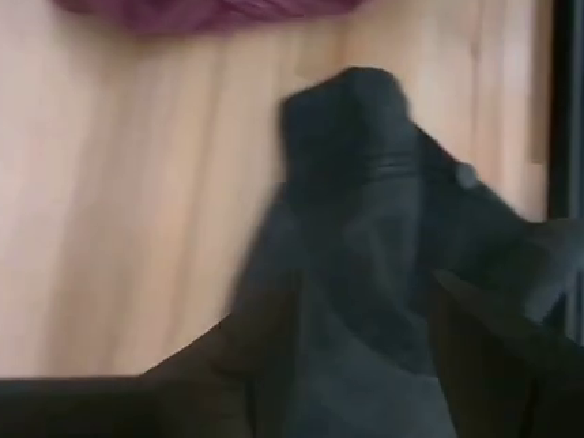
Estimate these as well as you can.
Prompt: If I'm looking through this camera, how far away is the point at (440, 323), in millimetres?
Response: 92 mm

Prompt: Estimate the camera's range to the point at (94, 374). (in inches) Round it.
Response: 8 in

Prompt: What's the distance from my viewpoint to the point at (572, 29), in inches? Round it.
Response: 11 in

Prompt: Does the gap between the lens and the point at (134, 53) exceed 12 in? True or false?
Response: false

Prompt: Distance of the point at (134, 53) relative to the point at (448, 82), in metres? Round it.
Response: 0.18 m

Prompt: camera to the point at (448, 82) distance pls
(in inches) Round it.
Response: 11 in

